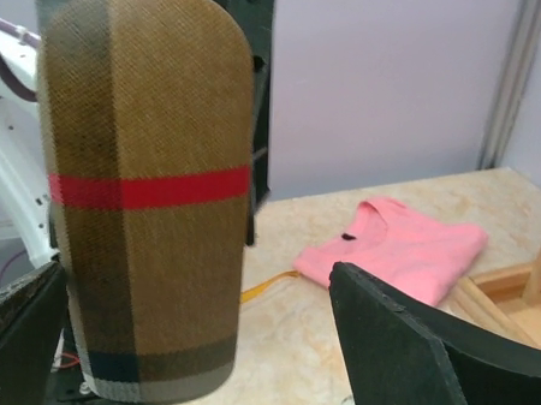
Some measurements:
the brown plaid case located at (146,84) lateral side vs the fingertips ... left
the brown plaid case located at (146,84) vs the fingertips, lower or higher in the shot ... higher
